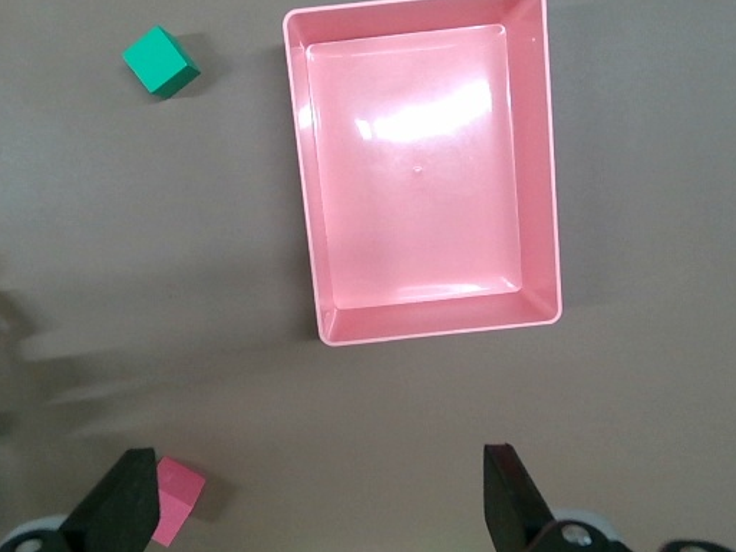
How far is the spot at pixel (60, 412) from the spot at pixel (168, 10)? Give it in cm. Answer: 48.8 cm
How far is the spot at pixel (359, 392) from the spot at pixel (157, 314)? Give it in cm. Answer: 25.5 cm
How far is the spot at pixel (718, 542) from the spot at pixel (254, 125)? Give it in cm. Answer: 76.0 cm
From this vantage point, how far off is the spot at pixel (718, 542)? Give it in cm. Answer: 71.1 cm
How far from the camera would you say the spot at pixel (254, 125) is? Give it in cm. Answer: 60.6 cm
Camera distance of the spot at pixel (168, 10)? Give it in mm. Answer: 581 mm
